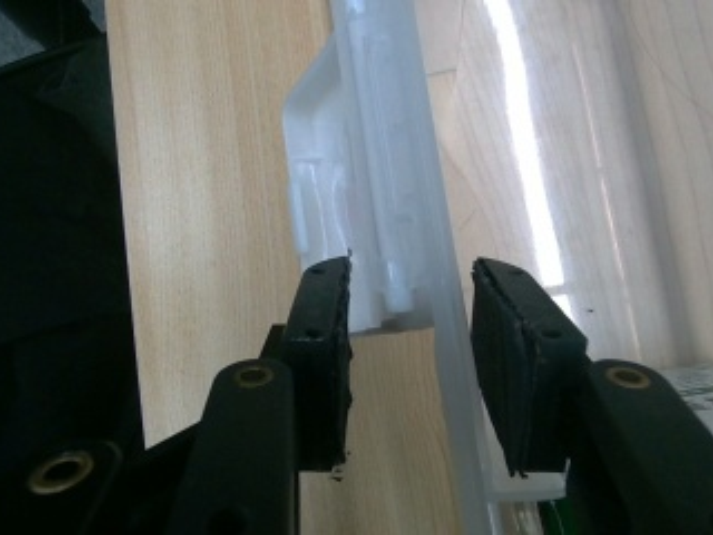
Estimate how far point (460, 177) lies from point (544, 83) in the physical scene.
47 mm
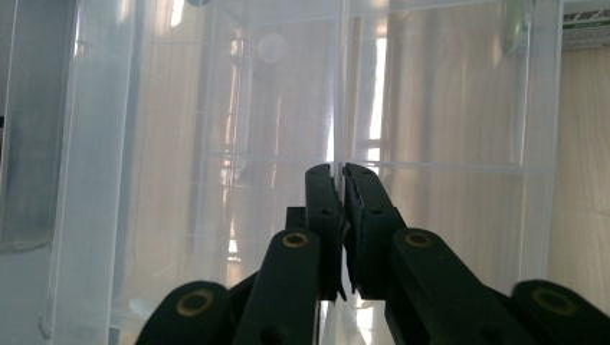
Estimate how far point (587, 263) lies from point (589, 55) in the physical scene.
155 mm
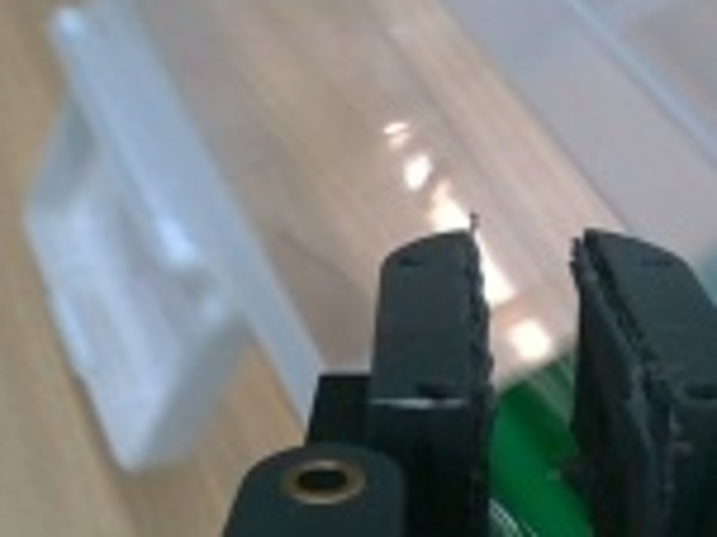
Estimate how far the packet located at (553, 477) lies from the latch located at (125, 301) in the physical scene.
87 mm
